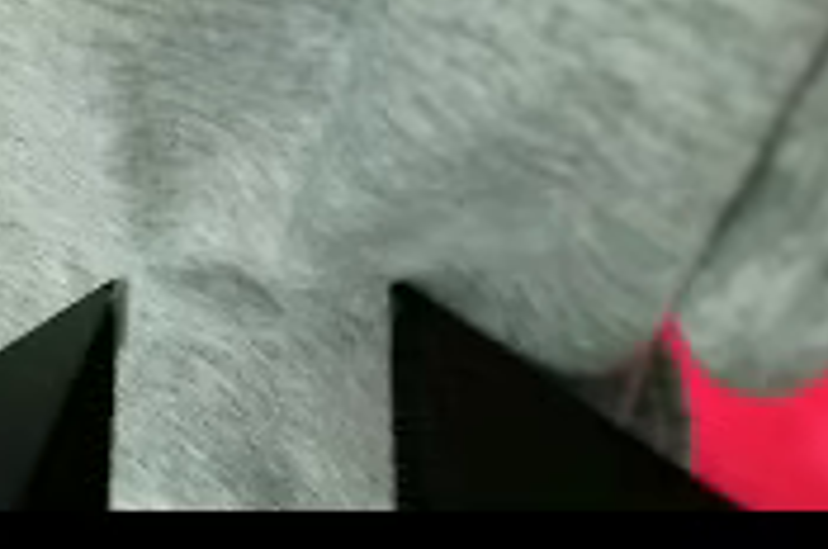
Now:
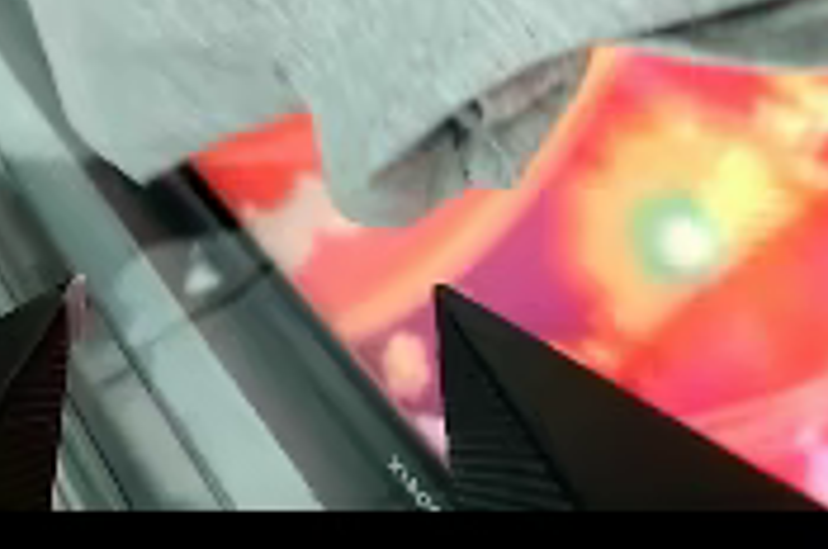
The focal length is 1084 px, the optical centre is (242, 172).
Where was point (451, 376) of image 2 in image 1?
on the gripper
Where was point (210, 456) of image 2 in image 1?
hidden
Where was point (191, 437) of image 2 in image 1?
hidden
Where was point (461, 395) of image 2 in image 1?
on the gripper
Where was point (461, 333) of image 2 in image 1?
on the gripper
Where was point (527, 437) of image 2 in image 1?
on the gripper
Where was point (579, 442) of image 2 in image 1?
on the gripper
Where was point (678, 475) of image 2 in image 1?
on the gripper
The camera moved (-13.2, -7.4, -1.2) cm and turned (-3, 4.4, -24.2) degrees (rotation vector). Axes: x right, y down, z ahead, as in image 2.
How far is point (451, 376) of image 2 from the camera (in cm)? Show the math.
Match in image 1: it moves with the camera, so can't triangulate
Estimated depth ~ 18.3 cm
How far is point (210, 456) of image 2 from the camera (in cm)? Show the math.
Match in image 1: hidden, so can't triangulate
Estimated depth ~ 42.0 cm
